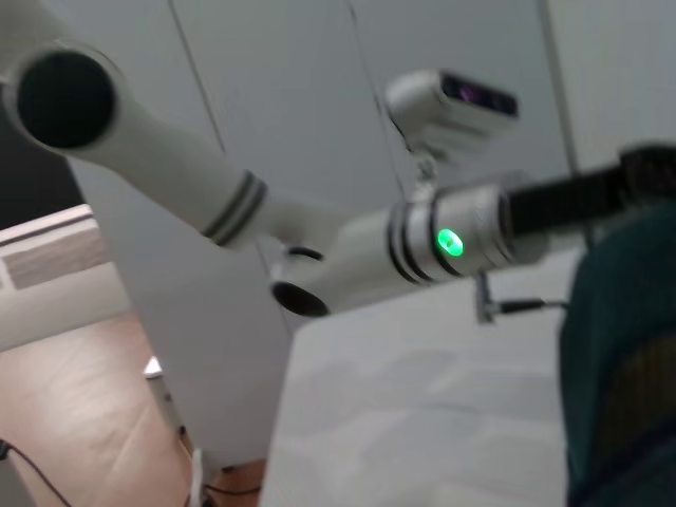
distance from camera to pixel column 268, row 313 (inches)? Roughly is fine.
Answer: 62 in.
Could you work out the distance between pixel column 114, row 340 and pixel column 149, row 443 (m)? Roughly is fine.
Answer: 1.21 m.
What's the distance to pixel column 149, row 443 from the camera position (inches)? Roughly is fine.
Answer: 89 in.
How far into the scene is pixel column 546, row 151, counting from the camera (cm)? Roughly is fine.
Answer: 125 cm.
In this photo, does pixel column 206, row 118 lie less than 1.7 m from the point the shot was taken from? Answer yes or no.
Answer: Yes.
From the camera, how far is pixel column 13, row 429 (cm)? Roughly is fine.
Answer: 269 cm.
